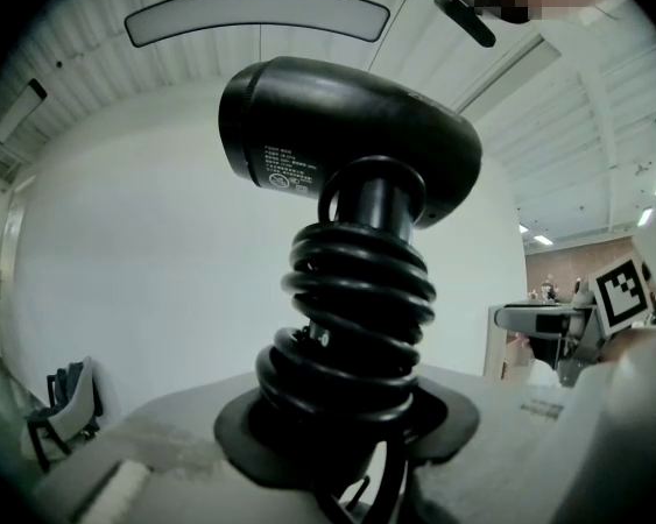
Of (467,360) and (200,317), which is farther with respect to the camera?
(467,360)

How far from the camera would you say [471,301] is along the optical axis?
89.6cm

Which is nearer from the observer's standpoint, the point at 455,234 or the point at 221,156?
the point at 221,156

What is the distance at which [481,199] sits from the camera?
1066 millimetres

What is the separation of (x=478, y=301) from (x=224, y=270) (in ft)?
4.70

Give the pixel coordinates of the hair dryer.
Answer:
(346,151)

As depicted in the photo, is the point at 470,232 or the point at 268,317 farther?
the point at 470,232

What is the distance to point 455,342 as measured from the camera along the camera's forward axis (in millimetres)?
828

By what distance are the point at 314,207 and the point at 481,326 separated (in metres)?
1.28

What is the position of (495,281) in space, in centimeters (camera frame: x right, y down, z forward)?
(123.7, 13.6, 98.0)

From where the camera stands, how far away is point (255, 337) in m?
0.63

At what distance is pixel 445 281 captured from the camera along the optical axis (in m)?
0.87

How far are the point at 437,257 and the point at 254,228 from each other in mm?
941

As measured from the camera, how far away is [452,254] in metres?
0.91

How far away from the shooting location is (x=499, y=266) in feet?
3.32

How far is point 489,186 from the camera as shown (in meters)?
1.13

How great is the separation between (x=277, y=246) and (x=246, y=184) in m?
0.32

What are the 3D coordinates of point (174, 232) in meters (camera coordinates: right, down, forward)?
(-0.647, -0.128, 0.607)
